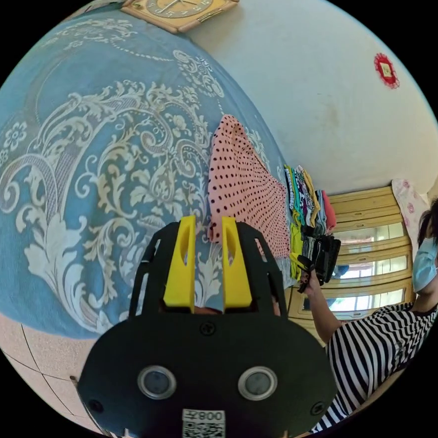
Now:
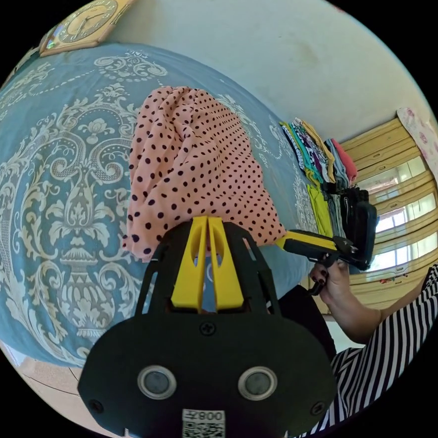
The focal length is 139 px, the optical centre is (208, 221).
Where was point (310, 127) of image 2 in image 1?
[308, 177]
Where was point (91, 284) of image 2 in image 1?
hidden
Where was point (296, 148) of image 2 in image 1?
[291, 190]
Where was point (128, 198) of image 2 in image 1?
[195, 192]
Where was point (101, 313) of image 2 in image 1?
hidden
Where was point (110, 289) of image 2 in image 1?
hidden
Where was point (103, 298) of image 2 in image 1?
hidden
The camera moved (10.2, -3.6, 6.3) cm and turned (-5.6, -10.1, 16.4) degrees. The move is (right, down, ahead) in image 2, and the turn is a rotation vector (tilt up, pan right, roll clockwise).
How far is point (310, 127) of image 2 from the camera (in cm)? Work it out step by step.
Match in image 1: (308, 177)
Lens distortion: too large to triangulate
Depth by eye: about 54.4 cm
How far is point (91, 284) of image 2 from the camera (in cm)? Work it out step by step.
Match in image 1: hidden, so can't triangulate
Depth by eye: about 10.7 cm
